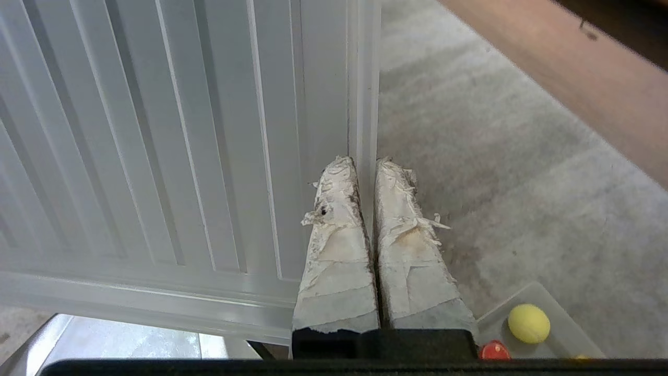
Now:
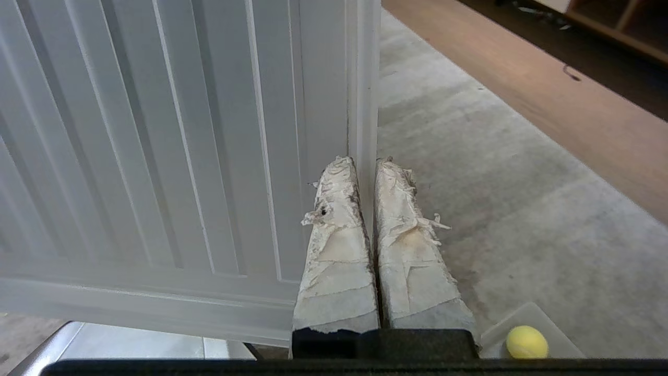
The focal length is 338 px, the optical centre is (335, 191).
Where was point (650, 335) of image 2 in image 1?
[652, 311]
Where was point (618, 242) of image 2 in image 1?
[626, 216]
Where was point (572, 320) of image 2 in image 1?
[575, 297]
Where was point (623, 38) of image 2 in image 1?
out of view
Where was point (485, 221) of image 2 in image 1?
[490, 195]
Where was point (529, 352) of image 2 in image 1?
[530, 330]
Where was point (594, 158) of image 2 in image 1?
[607, 126]
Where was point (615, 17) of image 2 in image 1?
out of view
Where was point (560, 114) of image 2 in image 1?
[574, 78]
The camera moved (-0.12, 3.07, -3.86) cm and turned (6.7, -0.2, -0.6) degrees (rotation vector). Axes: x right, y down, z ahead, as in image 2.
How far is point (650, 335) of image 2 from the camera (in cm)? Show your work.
Match in image 1: (652, 311)
Lens distortion: small
Without the rotation = (652, 311) rotated by (-6.7, 0.2, 0.6) degrees = (669, 362)
Parallax in y = 362 − 335 = 27 px
Pixels from centre = 362 − 191 = 171 px
Depth = (focal length × move down − pixels from centre × move ahead) ÷ parallax = (338 × 3.07 − 171 × (-3.86)) ÷ 27 = (1037.66 − (-660.06)) ÷ 27 = 1697.72 ÷ 27 = 62.9 cm
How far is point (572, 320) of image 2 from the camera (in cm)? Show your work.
Match in image 1: (575, 297)
Lens distortion: small
Without the rotation = (575, 297) rotated by (-6.7, 0.2, 0.6) degrees = (586, 345)
Parallax in y = 345 − 320 = 25 px
Pixels from centre = 345 − 191 = 154 px
Depth = (focal length × move down − pixels from centre × move ahead) ÷ parallax = (338 × 3.07 − 154 × (-3.86)) ÷ 25 = (1037.66 − (-594.44)) ÷ 25 = 1632.1 ÷ 25 = 65.3 cm
